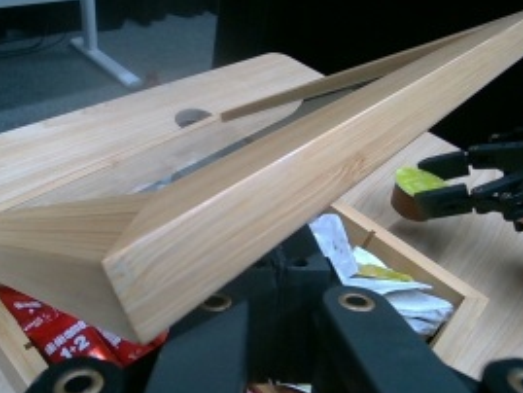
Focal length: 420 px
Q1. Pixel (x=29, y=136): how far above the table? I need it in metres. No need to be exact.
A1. 0.00m

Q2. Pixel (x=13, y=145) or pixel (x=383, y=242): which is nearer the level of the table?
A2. Pixel (x=13, y=145)

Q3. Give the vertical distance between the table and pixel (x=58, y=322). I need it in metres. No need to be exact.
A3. 0.07m

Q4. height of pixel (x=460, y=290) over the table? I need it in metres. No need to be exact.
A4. 0.08m

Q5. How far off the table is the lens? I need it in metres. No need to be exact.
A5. 0.27m

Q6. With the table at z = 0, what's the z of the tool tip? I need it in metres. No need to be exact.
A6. 0.19m

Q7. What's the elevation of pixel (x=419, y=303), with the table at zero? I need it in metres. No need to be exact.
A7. 0.07m

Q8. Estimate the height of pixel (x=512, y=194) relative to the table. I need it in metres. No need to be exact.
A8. 0.10m

